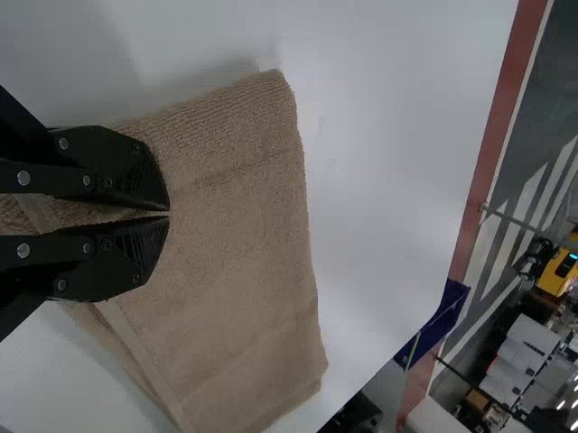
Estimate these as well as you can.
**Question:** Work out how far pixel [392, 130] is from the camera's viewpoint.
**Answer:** 0.363m

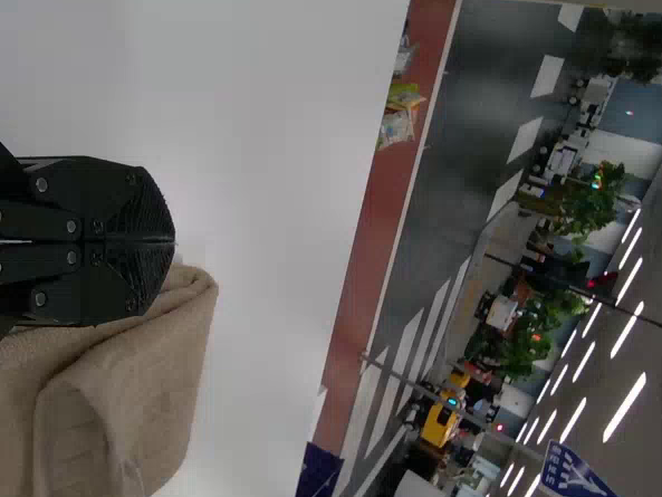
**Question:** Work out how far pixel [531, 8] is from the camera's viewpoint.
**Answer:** 4.178m

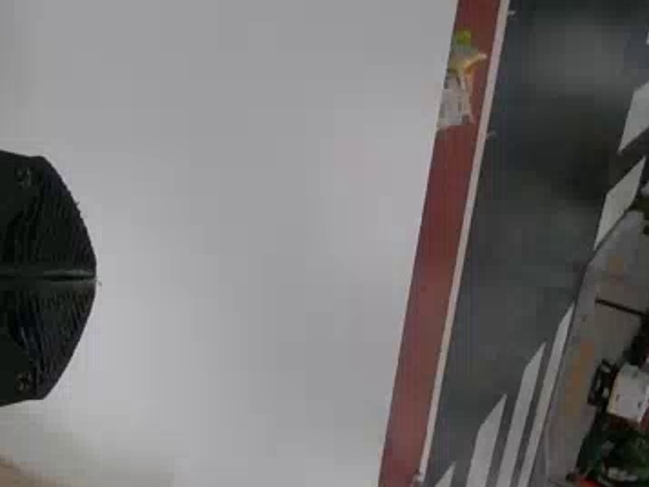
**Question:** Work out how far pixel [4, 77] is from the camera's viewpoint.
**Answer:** 0.243m

